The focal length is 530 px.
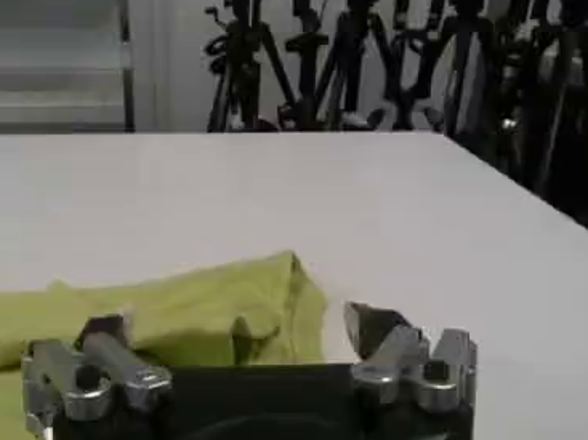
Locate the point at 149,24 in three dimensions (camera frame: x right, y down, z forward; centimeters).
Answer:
(-40.5, -54.8, 144.1)

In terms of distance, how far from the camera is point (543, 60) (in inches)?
55.03

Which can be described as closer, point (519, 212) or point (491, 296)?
point (491, 296)

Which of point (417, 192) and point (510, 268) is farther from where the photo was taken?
point (417, 192)

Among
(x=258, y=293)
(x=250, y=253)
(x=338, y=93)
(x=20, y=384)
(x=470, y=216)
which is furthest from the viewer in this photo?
(x=338, y=93)

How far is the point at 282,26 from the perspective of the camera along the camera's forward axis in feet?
5.196

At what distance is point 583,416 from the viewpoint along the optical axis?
0.933 feet

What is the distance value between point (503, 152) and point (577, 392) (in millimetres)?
1046

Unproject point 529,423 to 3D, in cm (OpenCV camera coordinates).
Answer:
(11.5, 10.0, 27.7)

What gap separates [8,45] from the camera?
4.360 feet

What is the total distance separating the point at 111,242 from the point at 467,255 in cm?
28.4

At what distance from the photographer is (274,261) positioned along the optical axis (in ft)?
1.232

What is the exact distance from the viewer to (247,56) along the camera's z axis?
1110mm

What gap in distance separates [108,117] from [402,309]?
35.30 inches

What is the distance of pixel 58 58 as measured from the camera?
1.366m

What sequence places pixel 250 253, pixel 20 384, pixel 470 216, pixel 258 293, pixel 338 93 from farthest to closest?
pixel 338 93
pixel 470 216
pixel 250 253
pixel 258 293
pixel 20 384

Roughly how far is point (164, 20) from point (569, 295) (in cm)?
139.8

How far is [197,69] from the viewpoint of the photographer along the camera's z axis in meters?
1.586

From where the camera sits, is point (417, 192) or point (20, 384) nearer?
point (20, 384)

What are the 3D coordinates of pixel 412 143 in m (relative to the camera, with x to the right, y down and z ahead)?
(0.153, -0.101, 0.714)

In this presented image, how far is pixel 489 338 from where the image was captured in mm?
339

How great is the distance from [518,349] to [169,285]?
22.0 centimetres

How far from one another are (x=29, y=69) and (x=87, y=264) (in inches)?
46.69
